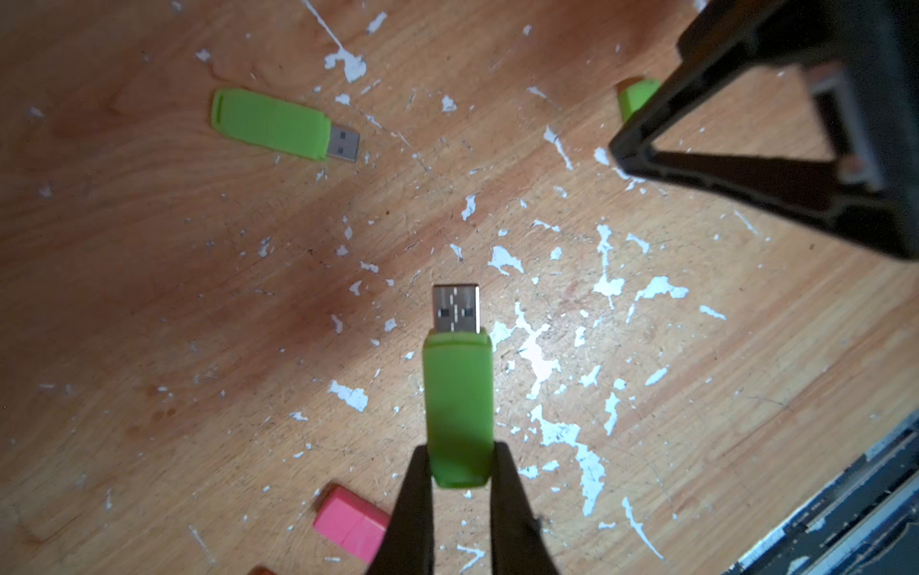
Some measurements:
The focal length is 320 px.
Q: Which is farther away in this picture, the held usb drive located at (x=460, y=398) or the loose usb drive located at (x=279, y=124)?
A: The loose usb drive sits farther back.
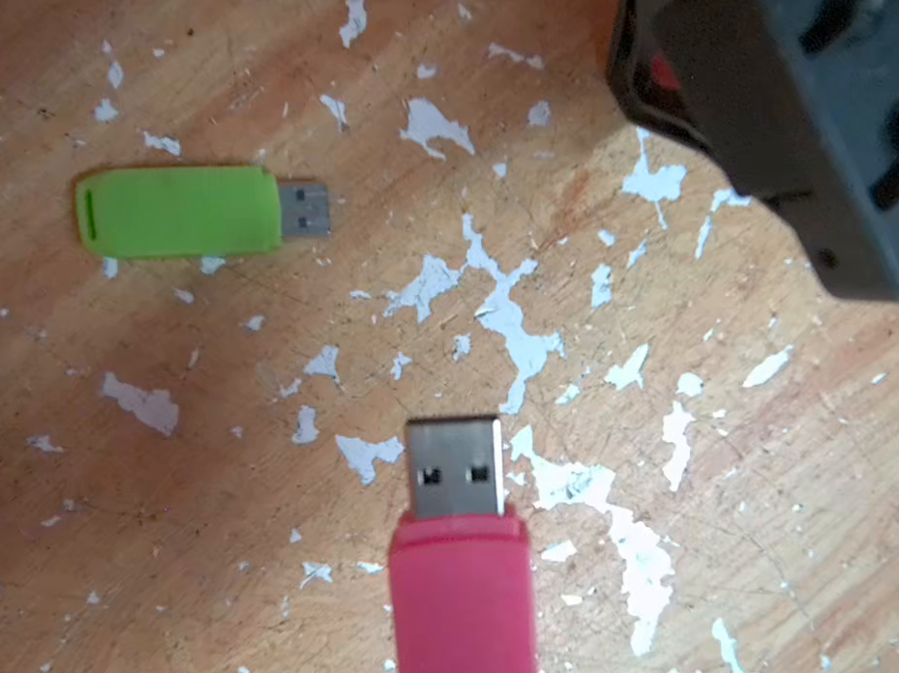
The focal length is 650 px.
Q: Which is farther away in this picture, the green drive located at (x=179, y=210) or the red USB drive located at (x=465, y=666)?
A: The green drive sits farther back.
